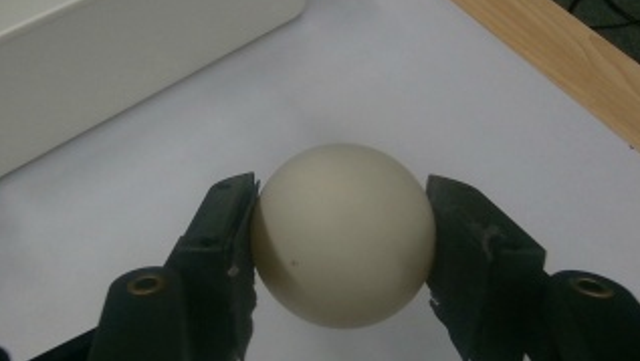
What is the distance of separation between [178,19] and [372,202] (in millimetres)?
211

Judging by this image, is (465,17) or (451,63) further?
(465,17)

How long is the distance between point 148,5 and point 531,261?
22.5cm

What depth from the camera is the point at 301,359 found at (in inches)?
8.98

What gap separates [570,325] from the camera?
62mm

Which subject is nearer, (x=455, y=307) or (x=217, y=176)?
(x=455, y=307)

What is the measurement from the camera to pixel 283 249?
86mm

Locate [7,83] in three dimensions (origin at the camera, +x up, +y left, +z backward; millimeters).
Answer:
(47, 153, -205)

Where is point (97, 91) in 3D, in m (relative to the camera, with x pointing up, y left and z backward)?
(0.052, 0.129, -0.249)

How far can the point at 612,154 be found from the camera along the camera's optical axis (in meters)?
0.31

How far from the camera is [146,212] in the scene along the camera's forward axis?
0.26 metres

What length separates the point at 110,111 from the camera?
0.878ft

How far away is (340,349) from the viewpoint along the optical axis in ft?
0.76

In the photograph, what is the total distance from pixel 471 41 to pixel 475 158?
0.10m

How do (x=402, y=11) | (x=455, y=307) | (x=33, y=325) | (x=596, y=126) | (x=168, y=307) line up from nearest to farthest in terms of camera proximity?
1. (x=168, y=307)
2. (x=455, y=307)
3. (x=33, y=325)
4. (x=596, y=126)
5. (x=402, y=11)

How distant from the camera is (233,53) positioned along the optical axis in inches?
12.35

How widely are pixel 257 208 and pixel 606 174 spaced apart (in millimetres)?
287

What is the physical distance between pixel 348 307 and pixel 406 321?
17.0 centimetres

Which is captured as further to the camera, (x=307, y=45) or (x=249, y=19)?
(x=307, y=45)

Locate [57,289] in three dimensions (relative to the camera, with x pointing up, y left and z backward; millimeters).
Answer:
(-60, 144, -231)

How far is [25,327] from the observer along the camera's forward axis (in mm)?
221

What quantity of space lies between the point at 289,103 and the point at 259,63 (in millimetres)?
40

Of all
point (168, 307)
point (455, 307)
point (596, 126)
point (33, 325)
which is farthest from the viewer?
point (596, 126)
